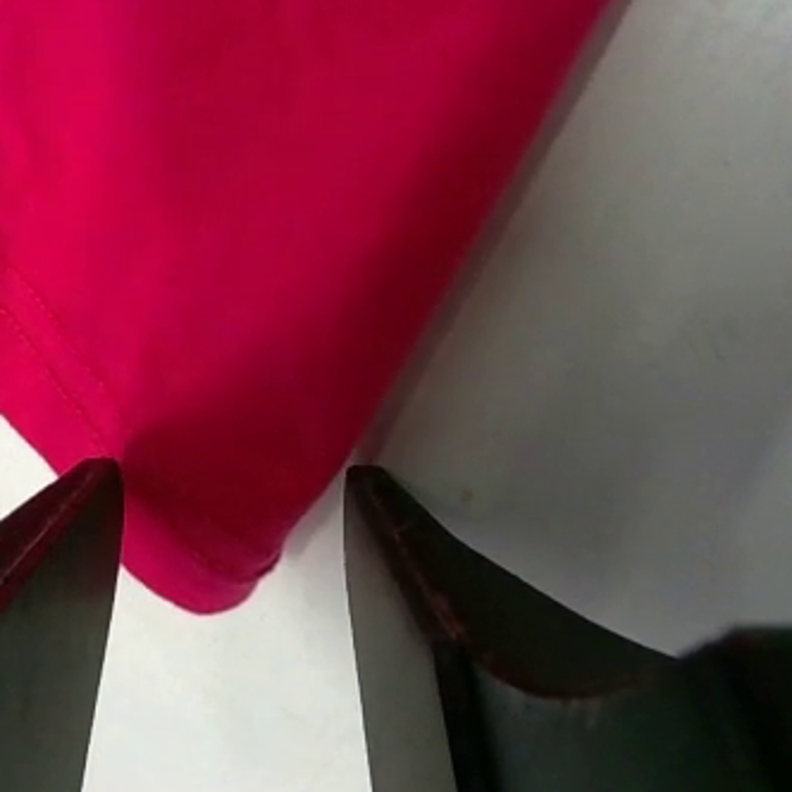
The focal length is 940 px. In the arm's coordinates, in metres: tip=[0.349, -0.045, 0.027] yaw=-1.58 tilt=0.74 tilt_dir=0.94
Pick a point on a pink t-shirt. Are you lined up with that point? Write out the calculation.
Pink t-shirt: at (172, 82)
Where the gripper would land if it went straight down: (244, 474)
Gap right in the picture ≈ -0.012 m
Gap up in the picture ≈ 0.061 m
Picture right, in the arm's axes = (cos(yaw), sin(yaw)) = (cos(-1.58), sin(-1.58)) = (-0.009, -1.000)
Picture up, in the arm's axes = (-sin(yaw), cos(yaw)) = (1.000, -0.009)
Move = gap right × picture right + gap up × picture up = -0.012 × (-0.009, -1.000) + 0.061 × (1.000, -0.009) = (0.061, 0.011) m
New position = tip + move = (0.349, -0.045) + (0.061, 0.011) = (0.410, -0.034) m
Distance to move = √(0.061² + 0.011²) = 0.062 m
Lined up (within 0.02 m)? 0.062 ≥ 0.02, so no
